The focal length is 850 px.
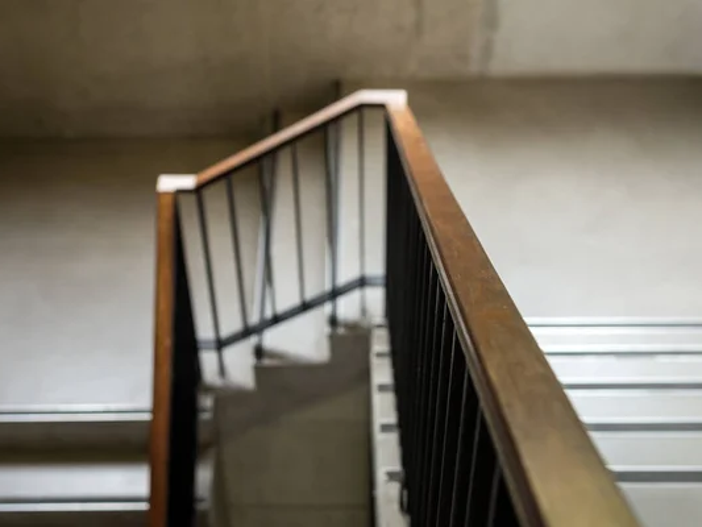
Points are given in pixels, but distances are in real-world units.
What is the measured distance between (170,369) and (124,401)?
0.87 m

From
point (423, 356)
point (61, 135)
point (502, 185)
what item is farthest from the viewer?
point (61, 135)

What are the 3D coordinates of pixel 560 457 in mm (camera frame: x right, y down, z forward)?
(218, 203, 894)

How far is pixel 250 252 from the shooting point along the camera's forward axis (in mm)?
3978

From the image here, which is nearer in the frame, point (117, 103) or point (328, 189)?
point (328, 189)

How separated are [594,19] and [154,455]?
317 cm

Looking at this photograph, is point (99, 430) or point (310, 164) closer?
point (99, 430)

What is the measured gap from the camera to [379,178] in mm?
3796

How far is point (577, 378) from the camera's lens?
2572 millimetres

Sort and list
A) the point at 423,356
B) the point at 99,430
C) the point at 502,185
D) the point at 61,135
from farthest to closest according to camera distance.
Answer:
the point at 61,135 > the point at 502,185 > the point at 99,430 > the point at 423,356

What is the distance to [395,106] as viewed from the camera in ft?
8.65

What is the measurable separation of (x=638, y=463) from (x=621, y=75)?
9.29ft

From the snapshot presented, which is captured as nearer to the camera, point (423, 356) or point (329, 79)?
point (423, 356)

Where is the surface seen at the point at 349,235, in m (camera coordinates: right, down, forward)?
(-0.01, -0.12, 3.54)

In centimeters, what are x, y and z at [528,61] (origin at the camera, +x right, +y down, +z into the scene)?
(92, -105, 443)

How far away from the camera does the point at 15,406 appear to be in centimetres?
317

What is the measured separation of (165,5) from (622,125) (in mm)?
2334

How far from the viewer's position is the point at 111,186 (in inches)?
170

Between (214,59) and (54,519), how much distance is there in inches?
95.3

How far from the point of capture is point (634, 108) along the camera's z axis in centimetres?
431

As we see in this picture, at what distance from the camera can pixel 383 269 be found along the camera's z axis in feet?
10.9

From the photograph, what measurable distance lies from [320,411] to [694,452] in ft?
4.87

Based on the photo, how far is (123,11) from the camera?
4248 mm
